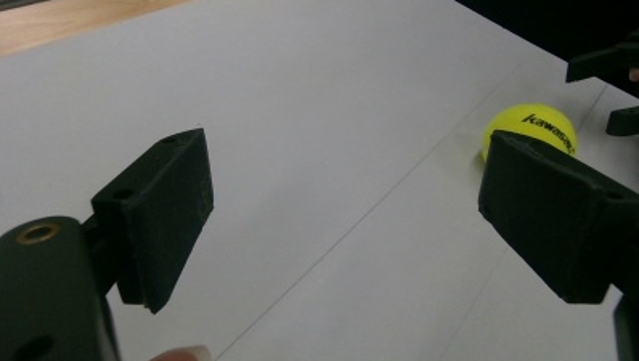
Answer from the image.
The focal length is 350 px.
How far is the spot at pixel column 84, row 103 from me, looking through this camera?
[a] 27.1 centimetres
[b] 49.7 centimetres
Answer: a
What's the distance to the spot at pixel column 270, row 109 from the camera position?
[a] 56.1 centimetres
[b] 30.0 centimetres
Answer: b
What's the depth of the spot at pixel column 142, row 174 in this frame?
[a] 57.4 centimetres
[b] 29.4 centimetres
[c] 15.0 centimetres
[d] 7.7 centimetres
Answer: d
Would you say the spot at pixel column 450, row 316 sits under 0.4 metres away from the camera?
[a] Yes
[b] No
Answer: a
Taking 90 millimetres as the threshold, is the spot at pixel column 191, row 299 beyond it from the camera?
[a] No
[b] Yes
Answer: b
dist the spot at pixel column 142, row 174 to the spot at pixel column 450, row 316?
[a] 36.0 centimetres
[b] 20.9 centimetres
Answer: b
